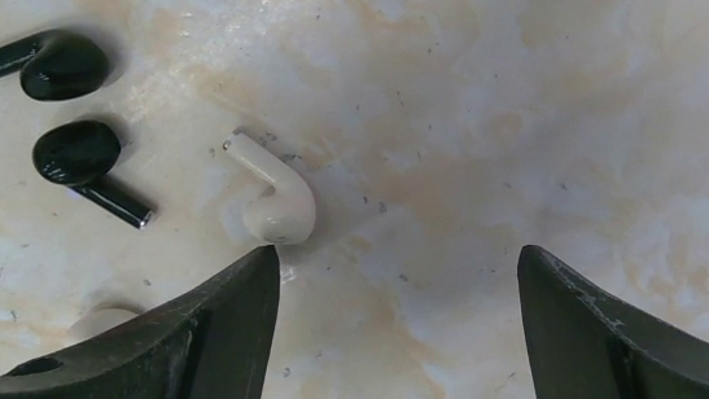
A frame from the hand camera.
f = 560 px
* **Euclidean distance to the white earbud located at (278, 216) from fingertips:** 1.3 inches
